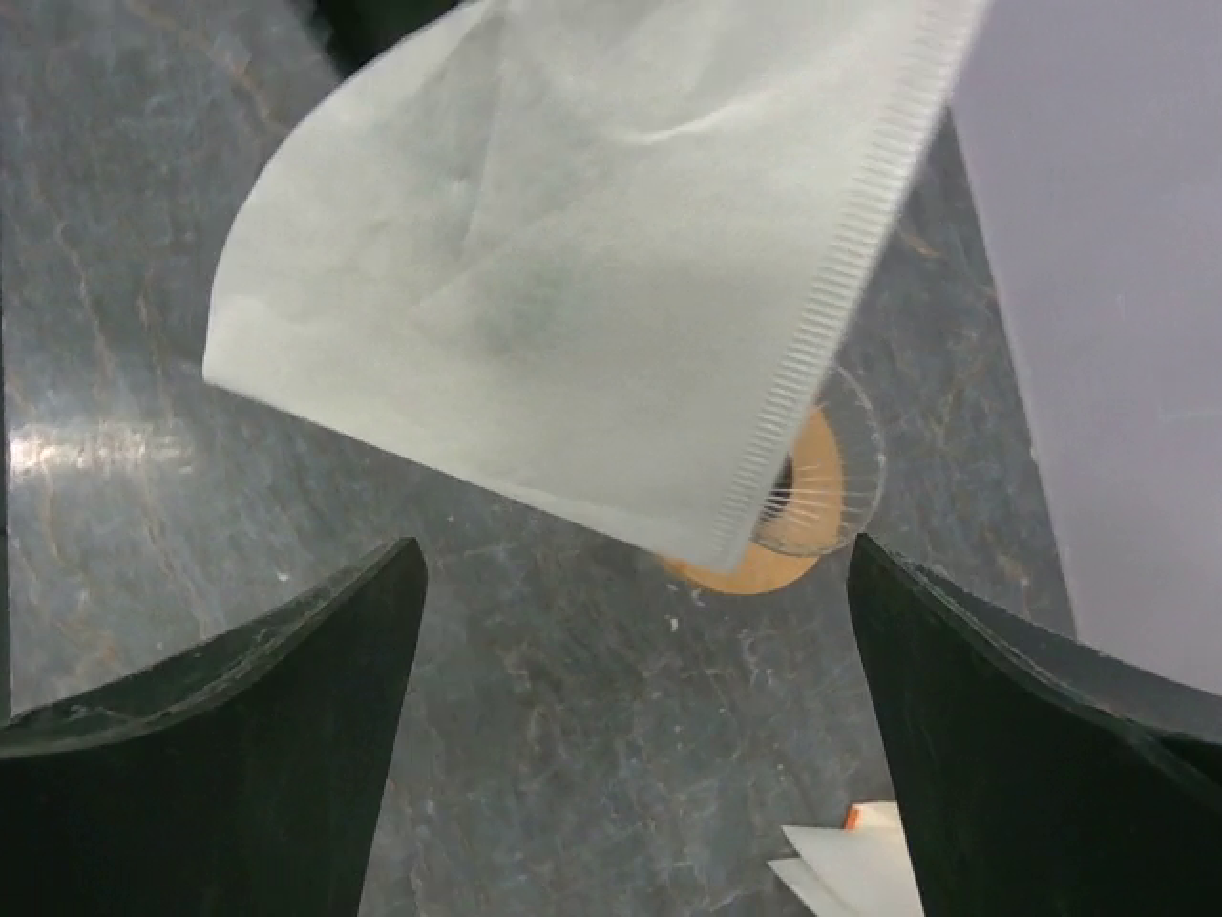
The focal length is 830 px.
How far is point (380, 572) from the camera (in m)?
0.127
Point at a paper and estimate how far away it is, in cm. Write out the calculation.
Pixel: (562, 228)
Edges: (336, 91), (860, 293)
Apparent span = √((860 - 336)² + (293 - 91)²) = 562 px
True span ≈ 9.0 cm
Distance from the camera = focal length × true span / apparent span = 830 × 9.0 / 562 = 13.3 cm
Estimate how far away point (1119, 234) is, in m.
0.614
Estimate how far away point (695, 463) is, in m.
0.156
